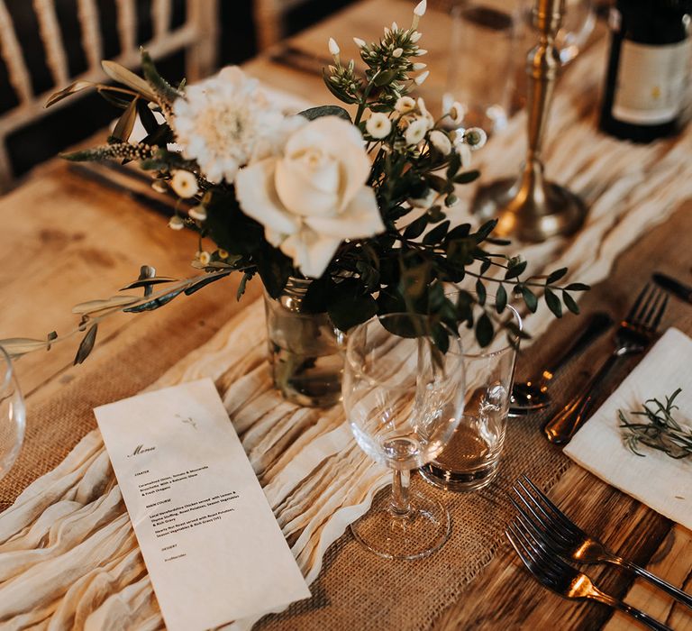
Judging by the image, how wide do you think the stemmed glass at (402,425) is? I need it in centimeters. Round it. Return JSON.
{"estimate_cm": 7}
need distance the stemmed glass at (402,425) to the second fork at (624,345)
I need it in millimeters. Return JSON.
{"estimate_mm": 243}
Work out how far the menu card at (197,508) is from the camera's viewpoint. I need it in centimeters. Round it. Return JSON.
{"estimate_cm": 83}
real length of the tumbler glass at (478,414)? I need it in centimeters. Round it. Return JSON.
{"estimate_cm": 13}
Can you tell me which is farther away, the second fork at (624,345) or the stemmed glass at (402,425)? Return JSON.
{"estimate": "second fork"}
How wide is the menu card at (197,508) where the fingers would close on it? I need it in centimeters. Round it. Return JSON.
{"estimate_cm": 9}
